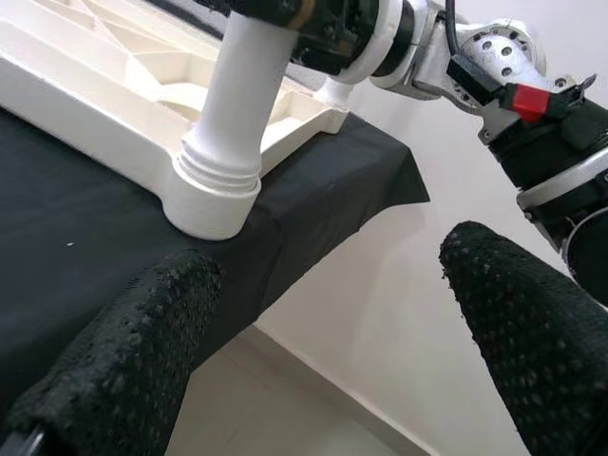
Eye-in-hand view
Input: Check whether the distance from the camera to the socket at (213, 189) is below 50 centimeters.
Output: yes
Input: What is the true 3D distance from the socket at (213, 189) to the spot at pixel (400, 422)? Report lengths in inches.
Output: 33.6
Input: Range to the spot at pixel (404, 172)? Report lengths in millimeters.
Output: 654
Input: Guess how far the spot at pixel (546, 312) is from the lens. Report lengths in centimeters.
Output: 6.6
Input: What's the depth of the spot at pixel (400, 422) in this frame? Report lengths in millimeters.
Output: 899
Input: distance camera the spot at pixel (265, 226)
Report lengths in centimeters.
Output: 31.0
